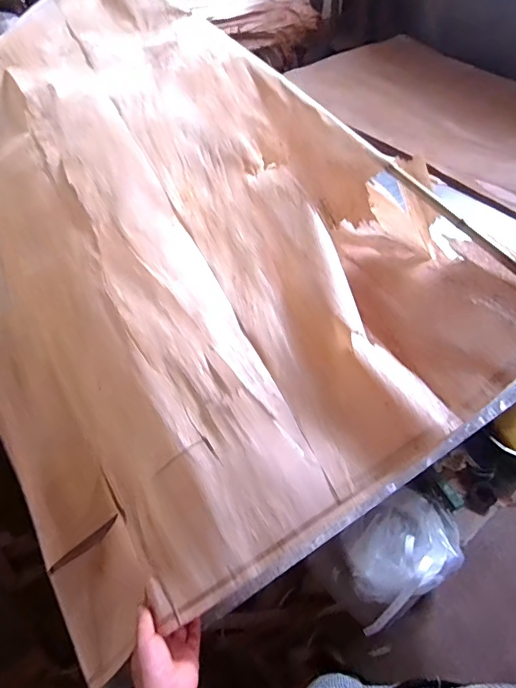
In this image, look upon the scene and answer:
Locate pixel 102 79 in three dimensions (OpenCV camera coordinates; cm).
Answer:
(-42.5, -72.4, 118.7)

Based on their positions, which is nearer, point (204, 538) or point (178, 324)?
point (204, 538)

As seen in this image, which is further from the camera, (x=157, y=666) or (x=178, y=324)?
(x=178, y=324)

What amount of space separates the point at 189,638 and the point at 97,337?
0.457 metres

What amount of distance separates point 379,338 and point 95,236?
559 millimetres

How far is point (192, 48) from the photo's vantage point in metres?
1.076

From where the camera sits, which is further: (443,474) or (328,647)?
(328,647)

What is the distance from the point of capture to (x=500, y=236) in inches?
46.39

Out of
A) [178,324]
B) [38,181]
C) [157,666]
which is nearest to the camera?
[157,666]

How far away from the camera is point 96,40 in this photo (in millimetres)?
1350

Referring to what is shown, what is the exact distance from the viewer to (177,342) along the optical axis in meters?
0.679

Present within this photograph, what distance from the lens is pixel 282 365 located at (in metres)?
0.639

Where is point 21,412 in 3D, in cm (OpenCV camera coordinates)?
(-42.7, 12.3, 78.5)

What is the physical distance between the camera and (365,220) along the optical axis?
0.692 metres

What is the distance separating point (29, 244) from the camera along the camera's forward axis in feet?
2.928

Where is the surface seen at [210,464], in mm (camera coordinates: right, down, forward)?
(-63, 159, 574)

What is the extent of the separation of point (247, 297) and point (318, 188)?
229 mm

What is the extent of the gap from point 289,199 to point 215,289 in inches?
8.34

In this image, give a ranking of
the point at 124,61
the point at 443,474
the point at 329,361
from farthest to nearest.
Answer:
the point at 124,61 → the point at 443,474 → the point at 329,361

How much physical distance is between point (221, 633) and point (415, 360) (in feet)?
3.417

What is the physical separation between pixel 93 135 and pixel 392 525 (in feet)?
3.451

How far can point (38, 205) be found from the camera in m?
0.936

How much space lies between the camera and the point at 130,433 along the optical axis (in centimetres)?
64.1
